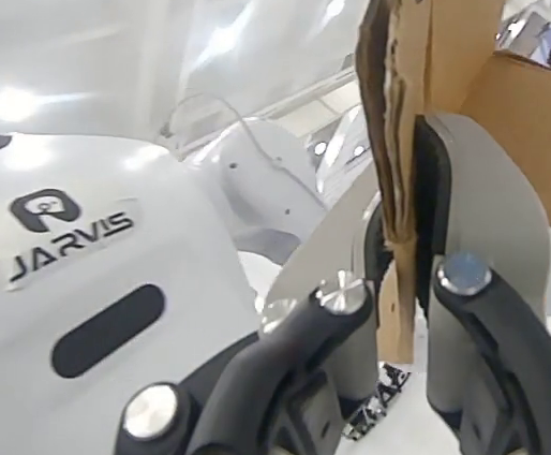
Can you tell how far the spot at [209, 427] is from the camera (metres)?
0.075 m
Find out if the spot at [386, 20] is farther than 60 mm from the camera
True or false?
True
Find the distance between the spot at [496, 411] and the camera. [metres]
0.075 m
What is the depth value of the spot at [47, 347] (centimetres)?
30.4 cm
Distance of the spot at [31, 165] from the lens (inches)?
13.9 in
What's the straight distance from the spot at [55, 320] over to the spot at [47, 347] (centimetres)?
1.4 cm
